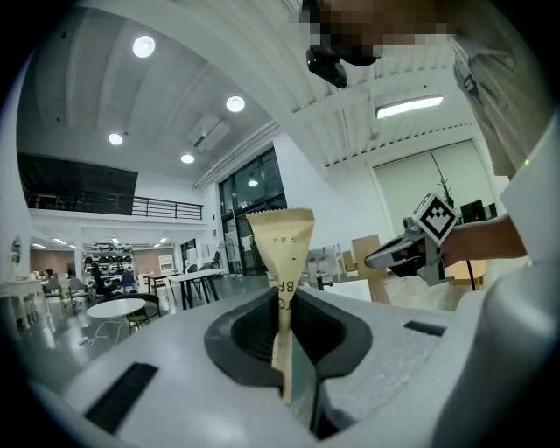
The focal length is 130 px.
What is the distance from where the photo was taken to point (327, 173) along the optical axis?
3172 millimetres

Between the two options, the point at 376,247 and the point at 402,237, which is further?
the point at 376,247

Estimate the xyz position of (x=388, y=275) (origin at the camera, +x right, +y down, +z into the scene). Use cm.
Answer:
(245.2, 119.7, 238.5)

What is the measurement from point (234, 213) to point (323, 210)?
3608mm

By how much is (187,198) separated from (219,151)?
2751mm

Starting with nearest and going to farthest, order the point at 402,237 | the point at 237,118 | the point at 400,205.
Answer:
the point at 402,237 → the point at 400,205 → the point at 237,118

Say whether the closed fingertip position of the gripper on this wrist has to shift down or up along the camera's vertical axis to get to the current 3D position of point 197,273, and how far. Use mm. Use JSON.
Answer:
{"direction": "down", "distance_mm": 710}

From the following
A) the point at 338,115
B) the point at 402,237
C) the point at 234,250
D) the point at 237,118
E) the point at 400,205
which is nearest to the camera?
the point at 402,237

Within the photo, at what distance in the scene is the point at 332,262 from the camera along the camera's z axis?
8.580 feet

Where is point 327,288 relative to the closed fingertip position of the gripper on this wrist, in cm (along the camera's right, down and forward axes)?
(42.2, 55.2, 99.2)

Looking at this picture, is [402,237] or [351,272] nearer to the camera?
[402,237]

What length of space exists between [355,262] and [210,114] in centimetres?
603.6

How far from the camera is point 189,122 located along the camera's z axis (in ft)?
11.94

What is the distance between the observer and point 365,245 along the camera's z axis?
2.72 meters

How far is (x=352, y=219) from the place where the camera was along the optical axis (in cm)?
291.8

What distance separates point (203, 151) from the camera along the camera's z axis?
4950 millimetres

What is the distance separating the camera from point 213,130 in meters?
3.81

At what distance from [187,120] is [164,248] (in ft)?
27.15

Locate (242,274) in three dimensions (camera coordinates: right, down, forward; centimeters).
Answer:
(-152.5, 208.3, 499.3)

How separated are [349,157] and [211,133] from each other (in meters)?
4.59

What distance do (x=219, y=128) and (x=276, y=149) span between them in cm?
218.0

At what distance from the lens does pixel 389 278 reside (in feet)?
7.24

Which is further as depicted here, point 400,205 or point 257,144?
point 257,144

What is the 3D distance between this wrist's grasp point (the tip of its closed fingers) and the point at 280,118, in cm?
177.2

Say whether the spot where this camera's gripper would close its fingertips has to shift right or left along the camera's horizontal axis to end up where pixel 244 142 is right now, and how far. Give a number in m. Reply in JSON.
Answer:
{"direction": "left", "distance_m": 1.326}

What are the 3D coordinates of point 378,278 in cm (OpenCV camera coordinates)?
(219.3, 126.4, 244.1)

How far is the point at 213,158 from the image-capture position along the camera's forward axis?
552.0cm
